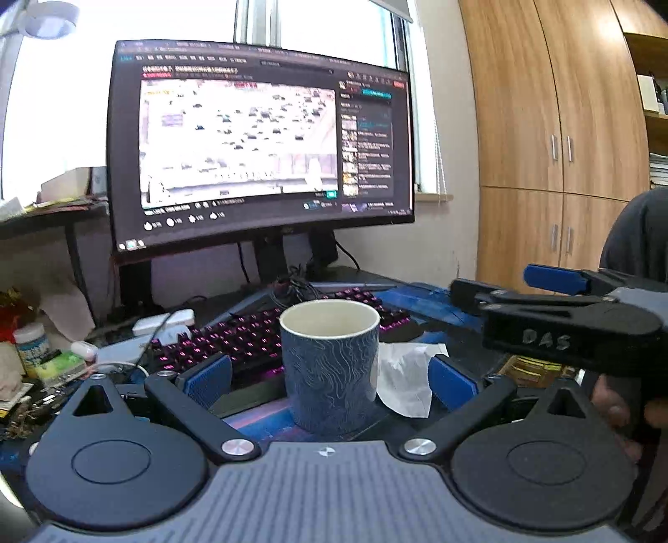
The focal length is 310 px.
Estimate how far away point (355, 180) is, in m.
0.585
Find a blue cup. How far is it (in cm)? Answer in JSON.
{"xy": [337, 362], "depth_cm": 22.6}
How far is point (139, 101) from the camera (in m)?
0.352
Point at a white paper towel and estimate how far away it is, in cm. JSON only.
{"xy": [402, 387], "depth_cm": 28.5}
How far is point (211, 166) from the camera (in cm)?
44.4
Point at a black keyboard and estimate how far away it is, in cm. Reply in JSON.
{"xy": [251, 338], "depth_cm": 35.9}
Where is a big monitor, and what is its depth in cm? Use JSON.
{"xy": [230, 142], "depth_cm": 45.2}
